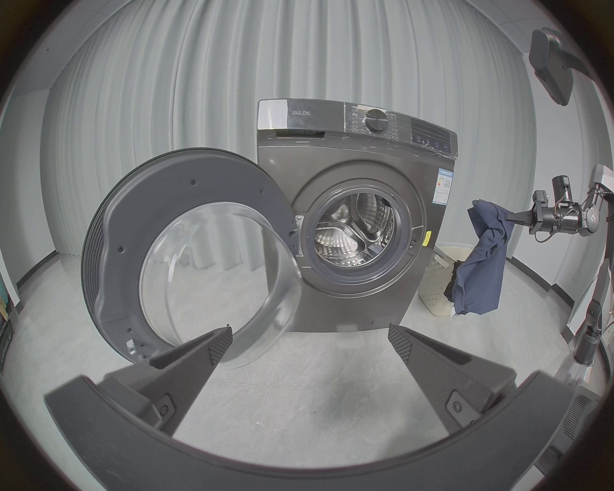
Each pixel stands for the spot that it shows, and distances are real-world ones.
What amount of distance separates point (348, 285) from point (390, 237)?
0.234m

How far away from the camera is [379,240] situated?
0.815m

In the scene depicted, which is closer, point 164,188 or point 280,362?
point 164,188

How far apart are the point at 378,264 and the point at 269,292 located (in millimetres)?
393

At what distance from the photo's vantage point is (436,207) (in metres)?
0.442

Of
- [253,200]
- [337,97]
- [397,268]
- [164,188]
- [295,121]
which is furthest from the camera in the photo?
[337,97]

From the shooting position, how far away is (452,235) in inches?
43.01

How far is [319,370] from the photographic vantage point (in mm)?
535

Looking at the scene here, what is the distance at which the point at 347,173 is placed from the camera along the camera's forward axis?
41.4cm

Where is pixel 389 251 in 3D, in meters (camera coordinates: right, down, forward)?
(0.295, 0.021, 0.561)

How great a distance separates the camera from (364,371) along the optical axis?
1.720 feet

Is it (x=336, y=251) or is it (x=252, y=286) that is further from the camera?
(x=336, y=251)

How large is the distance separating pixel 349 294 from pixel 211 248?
49.4 cm

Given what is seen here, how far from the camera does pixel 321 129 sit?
13.64 inches

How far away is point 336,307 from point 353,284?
124mm

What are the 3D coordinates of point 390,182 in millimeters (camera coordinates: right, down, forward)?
(235, -179, 422)

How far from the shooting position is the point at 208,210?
0.223 m
